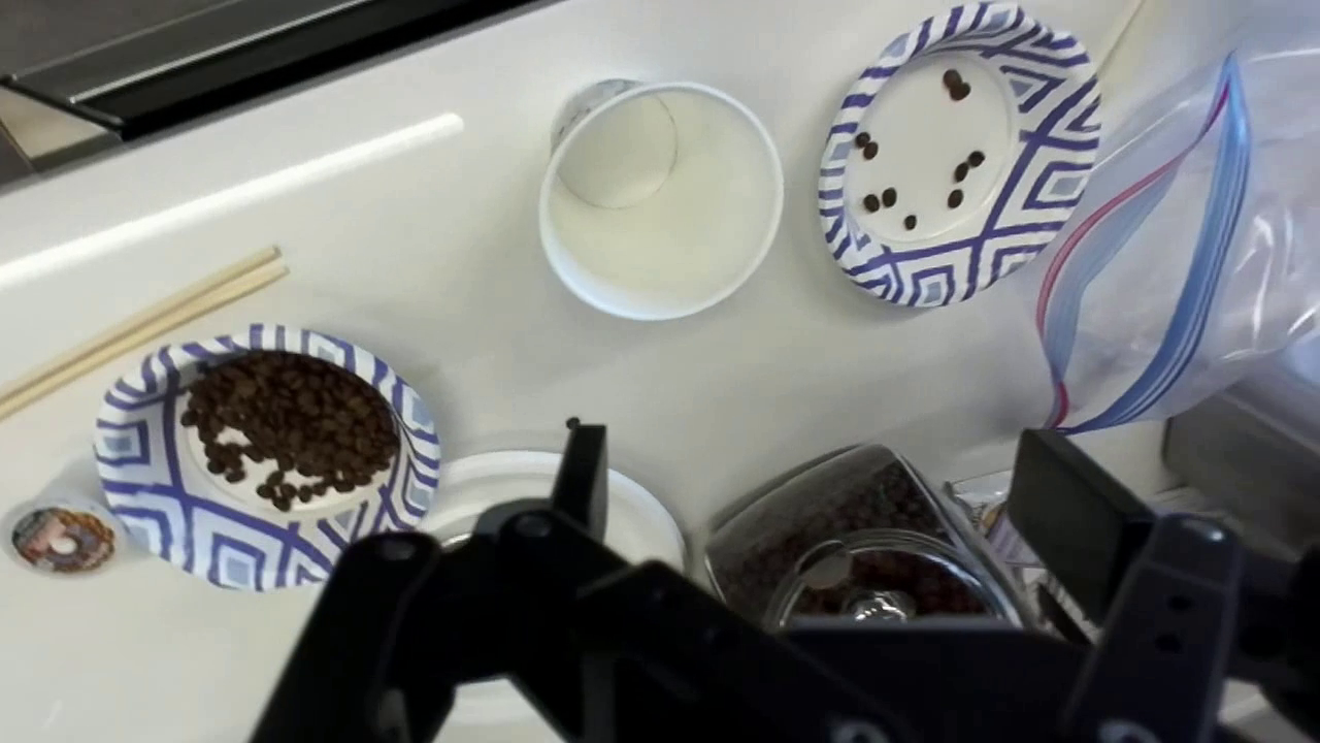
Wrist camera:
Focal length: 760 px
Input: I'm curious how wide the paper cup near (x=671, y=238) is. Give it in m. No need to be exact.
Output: 0.13 m
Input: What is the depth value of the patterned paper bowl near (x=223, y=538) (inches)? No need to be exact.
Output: 15 in
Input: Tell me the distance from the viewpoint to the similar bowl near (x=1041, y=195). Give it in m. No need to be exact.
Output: 0.41 m
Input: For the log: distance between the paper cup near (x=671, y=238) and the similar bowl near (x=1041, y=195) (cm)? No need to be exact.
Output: 20 cm
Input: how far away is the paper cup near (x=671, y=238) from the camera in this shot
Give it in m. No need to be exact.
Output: 0.40 m
